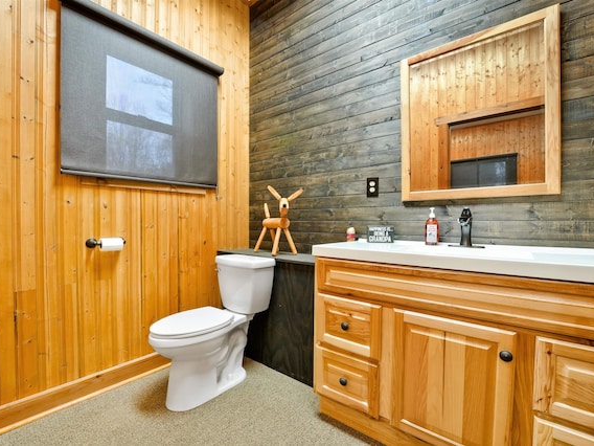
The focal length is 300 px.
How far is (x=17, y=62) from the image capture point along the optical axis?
4.68 ft

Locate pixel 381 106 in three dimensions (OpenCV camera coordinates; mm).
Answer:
(511, -713, 1860)

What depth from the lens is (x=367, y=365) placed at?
1.36 metres

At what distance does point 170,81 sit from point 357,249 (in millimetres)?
1676

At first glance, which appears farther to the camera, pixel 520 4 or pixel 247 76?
pixel 247 76

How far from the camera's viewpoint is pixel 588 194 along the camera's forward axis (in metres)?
1.34

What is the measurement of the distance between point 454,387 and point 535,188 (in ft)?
3.15

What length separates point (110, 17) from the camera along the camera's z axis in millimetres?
1654

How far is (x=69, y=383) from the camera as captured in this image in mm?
1598

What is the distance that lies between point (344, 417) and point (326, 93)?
1948 mm

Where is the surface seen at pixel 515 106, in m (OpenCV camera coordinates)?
(1.04, -0.56, 1.48)

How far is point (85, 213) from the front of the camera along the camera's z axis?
65.3 inches

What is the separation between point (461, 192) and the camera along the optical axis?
5.25ft

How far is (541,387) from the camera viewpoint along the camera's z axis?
100 centimetres

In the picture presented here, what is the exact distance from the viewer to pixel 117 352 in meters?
1.79

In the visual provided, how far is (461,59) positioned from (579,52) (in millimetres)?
464

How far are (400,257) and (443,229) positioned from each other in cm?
57

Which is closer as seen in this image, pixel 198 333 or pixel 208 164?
pixel 198 333

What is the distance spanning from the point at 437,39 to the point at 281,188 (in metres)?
1.35

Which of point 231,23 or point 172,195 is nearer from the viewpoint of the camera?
point 172,195

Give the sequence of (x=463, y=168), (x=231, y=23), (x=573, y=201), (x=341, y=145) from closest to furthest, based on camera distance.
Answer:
(x=573, y=201), (x=463, y=168), (x=341, y=145), (x=231, y=23)

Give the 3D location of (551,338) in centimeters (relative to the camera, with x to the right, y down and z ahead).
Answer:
(81, 37, 99)

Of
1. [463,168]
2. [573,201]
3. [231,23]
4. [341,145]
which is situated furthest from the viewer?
[231,23]
